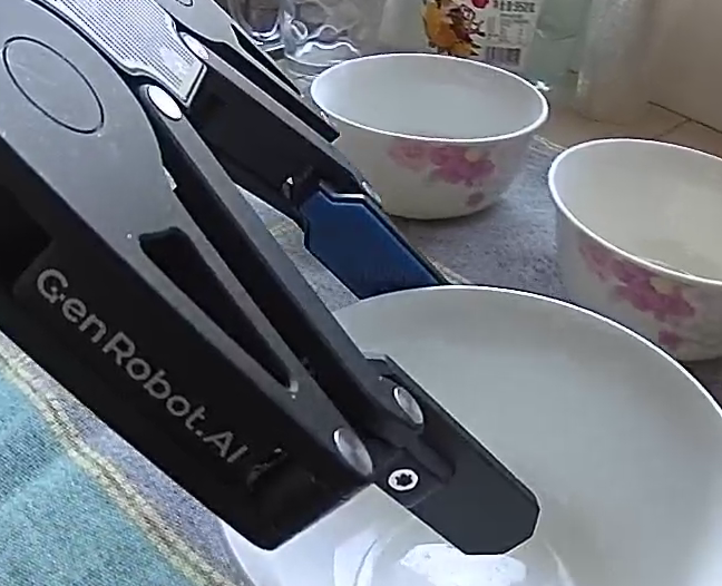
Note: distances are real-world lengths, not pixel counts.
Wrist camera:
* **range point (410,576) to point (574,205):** 20.5 centimeters
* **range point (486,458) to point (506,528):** 1.6 centimeters
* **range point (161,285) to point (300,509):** 3.4 centimeters
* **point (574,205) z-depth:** 33.0 centimeters
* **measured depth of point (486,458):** 12.8 centimeters
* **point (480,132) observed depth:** 41.2 centimeters
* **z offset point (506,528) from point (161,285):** 4.3 centimeters
